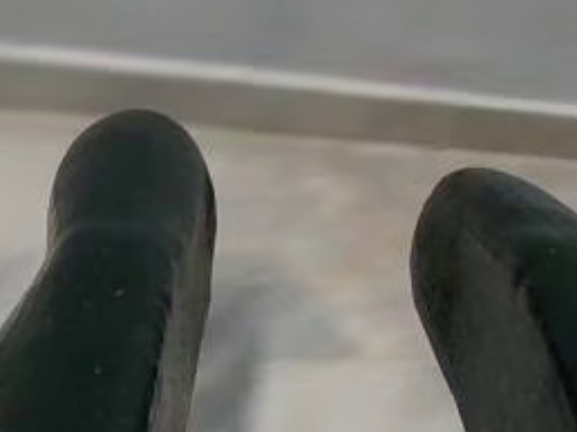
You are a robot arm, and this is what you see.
sensor-to-pixel column 103, row 332 distance (m): 0.063
direct distance pixel column 419, row 25–pixel column 65, row 216 (m): 0.902
pixel column 551, row 332 camera distance (m): 0.068
pixel column 419, row 25 distance from viewpoint (m): 0.947
pixel column 481, row 202 camera range (m): 0.090
3D dist pixel column 188, row 180 to pixel column 481, row 202 (m): 0.029
